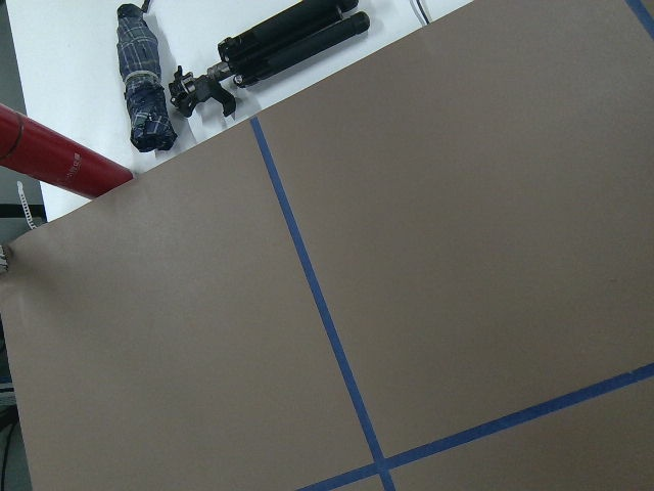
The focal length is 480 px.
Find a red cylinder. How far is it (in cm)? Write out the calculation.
Pixel: (35, 150)
Edges: (47, 182), (67, 138)
Size in the image = √((67 − 47)² + (182 − 138)²) = 48 px
True size ≈ 6.0 cm
Depth = focal length × true size ÷ size in the image = 480 × 6.0 ÷ 48 = 60.0 cm
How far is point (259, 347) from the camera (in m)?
0.506
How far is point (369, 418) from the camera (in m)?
0.461
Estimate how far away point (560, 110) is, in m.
0.464
